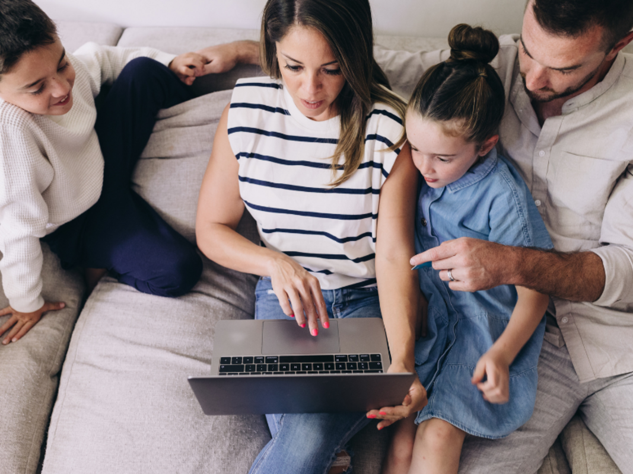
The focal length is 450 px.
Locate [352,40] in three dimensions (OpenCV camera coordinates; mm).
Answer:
(82, -455, 1040)

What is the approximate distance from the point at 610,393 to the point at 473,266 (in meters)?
0.60

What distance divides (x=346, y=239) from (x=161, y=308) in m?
0.61

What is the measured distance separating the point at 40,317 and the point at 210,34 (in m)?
1.15

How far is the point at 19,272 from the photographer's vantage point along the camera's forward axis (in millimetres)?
1284

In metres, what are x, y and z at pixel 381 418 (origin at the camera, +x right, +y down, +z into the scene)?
(0.15, 0.42, 1.05)

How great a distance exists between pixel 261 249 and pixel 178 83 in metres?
0.71

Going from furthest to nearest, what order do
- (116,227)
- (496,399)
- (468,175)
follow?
(116,227) → (468,175) → (496,399)

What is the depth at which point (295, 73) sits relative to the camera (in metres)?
1.08

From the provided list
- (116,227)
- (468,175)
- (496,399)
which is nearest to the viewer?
(496,399)

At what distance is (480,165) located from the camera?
121cm

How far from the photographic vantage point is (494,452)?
114 cm

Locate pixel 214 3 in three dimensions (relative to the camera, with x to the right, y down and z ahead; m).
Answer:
(-0.39, -0.90, 1.73)

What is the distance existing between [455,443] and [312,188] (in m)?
0.75

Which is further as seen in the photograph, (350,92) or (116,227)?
(116,227)

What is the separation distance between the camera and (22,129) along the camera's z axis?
117 cm

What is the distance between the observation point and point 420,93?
1.12m

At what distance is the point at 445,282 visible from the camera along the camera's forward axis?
4.31 ft

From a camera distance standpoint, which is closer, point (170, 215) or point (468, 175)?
point (468, 175)

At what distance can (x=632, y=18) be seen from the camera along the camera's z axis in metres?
1.03

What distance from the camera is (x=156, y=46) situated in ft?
5.46

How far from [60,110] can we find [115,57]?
0.41 metres

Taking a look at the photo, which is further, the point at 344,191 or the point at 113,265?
the point at 113,265
